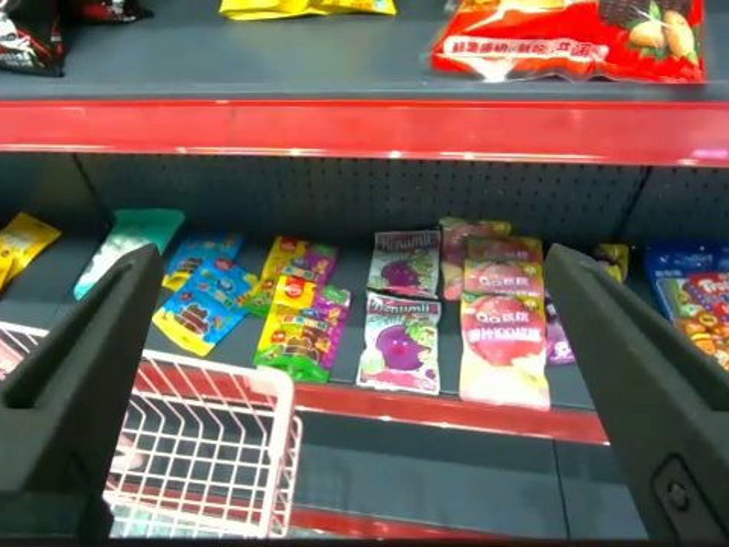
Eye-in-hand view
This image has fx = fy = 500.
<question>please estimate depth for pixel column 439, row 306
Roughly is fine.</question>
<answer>74 cm</answer>
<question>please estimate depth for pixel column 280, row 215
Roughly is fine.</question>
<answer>86 cm</answer>
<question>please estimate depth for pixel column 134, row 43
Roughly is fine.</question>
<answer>45 cm</answer>
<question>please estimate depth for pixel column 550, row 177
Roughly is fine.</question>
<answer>75 cm</answer>
